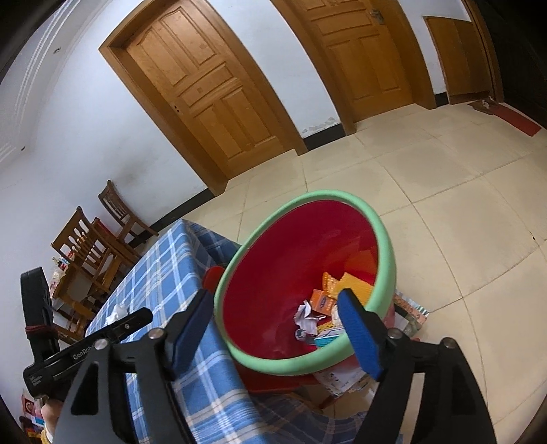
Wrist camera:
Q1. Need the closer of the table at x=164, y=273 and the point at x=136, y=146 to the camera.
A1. the table at x=164, y=273

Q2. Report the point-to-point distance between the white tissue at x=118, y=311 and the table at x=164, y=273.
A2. 0.142 m

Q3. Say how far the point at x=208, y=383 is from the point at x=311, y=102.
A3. 1.697 m

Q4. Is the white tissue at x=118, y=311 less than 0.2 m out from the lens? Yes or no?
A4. no

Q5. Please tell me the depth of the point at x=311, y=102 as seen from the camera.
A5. 1.340 m

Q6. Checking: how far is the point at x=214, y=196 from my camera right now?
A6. 1.993 m

